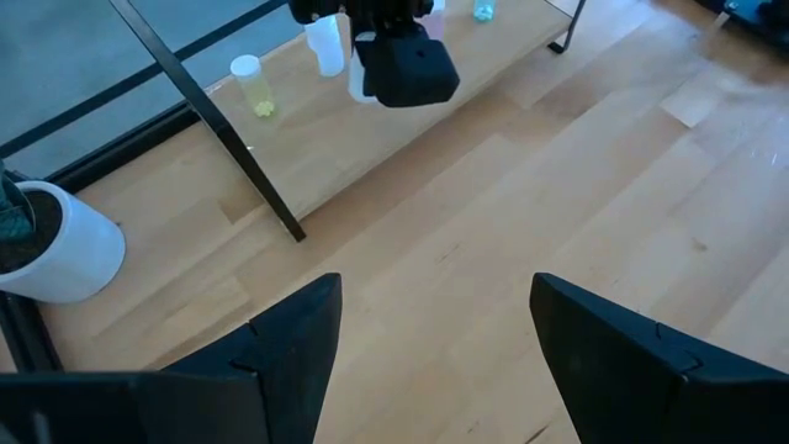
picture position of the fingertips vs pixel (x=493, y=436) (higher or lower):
higher
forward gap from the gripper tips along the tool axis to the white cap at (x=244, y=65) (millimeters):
299
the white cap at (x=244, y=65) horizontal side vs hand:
left
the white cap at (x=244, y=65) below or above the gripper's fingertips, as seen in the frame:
above
